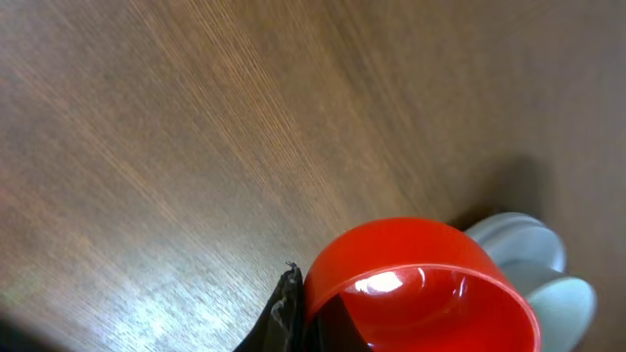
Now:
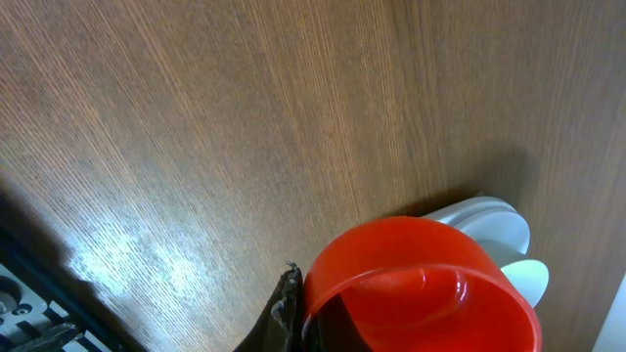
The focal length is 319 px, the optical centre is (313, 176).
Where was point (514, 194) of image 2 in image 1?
[534, 203]
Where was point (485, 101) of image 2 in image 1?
[470, 123]
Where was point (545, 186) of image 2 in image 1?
[567, 185]
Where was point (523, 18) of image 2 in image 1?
[485, 35]
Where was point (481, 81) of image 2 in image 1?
[459, 106]
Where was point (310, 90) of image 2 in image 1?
[283, 164]
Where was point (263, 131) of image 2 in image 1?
[248, 212]
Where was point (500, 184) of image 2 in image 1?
[514, 196]
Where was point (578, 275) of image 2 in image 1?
out of view
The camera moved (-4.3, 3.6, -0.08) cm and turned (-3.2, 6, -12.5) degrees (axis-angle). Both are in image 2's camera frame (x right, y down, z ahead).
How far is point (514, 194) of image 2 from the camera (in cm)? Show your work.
Same point in image 1: (534, 203)
Lens distortion: small
With the camera's turn undone = (534, 203) rotated by (3.2, -6, 12.5) degrees = (478, 225)
Parallax in x = 478 - 514 = -36 px
Pixels from centre = 478 - 313 = 165 px
Depth = (focal length × move right - pixels from centre × move ahead) / parallax = (319 × (-4.3) - 165 × (-0.08)) / (-36) = (-1371.7 - (-13.2)) / (-36) = -1358.5 / (-36) = 37.7 cm
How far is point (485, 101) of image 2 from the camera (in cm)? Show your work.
Same point in image 1: (470, 123)
Lens distortion: small
With the camera's turn undone = (470, 123) rotated by (3.2, -6, 12.5) degrees = (441, 138)
Parallax in x = 441 - 485 = -44 px
Pixels from centre = 441 - 313 = 128 px
Depth = (focal length × move right - pixels from centre × move ahead) / parallax = (319 × (-4.3) - 128 × (-0.08)) / (-44) = (-1371.7 - (-10.24)) / (-44) = -1361.46 / (-44) = 30.9 cm
